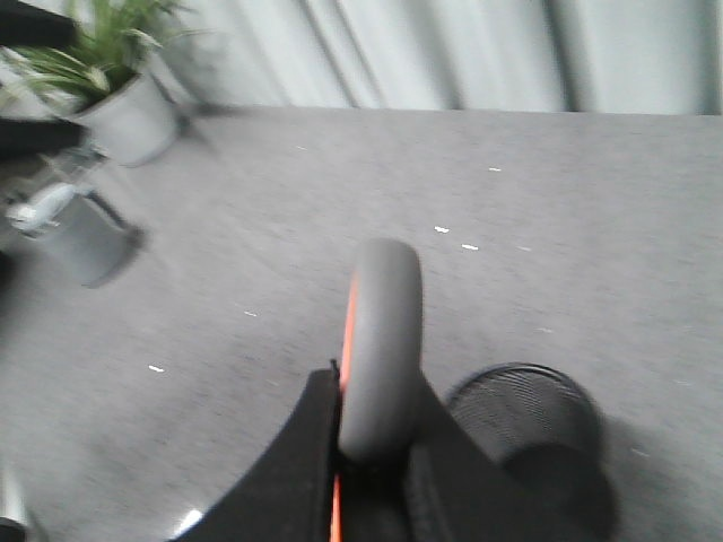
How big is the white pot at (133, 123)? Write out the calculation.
Physical size ≈ 14.5 cm
Edges: (100, 145), (168, 102)
Size in pixels = √((168 - 100)² + (145 - 102)²) = 80 px
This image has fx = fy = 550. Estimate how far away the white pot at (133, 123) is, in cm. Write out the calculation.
Depth = focal length × physical size / size in pixels = 550 × 14.5 / 80 = 99.7 cm
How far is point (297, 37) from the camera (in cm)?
79.8
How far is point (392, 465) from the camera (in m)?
0.085
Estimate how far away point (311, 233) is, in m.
0.665
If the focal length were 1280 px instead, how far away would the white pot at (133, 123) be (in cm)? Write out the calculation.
Depth = focal length × physical size / size in pixels = 1280 × 14.5 / 80 = 232.0 cm
